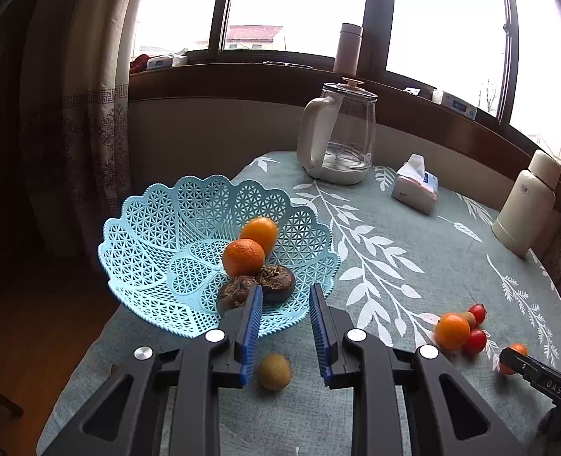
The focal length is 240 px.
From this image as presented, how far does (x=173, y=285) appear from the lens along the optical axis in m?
0.209

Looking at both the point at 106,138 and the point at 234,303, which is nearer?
the point at 234,303

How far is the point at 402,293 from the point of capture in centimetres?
24.8

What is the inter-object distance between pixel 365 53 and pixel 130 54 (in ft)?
2.631

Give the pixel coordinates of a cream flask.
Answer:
(527, 213)

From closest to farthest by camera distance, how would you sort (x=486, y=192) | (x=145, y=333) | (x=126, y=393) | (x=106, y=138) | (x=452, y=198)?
(x=126, y=393)
(x=145, y=333)
(x=452, y=198)
(x=486, y=192)
(x=106, y=138)

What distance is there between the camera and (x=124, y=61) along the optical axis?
0.533m

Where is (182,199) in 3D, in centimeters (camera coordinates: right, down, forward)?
(-11.9, -3.5, 27.2)

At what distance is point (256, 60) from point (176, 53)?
30.9cm

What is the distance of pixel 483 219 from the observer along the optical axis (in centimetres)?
45.2

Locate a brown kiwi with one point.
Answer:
[273, 372]

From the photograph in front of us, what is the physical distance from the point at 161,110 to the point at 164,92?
6.8 centimetres

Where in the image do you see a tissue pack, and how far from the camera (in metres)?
[417, 188], 0.407 metres

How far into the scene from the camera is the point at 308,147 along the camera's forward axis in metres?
0.398

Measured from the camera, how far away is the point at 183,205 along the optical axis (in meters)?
0.272

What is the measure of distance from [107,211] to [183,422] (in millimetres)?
1002

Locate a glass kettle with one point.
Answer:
(340, 131)

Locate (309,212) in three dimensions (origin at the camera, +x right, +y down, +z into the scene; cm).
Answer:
(3.3, -1.7, 26.5)

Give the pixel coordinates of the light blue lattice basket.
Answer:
[150,228]

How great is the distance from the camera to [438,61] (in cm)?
53.4

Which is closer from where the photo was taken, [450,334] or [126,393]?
[126,393]

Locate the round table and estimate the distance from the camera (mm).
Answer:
[401, 248], 312 mm

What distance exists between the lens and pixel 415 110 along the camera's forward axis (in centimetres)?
52.8
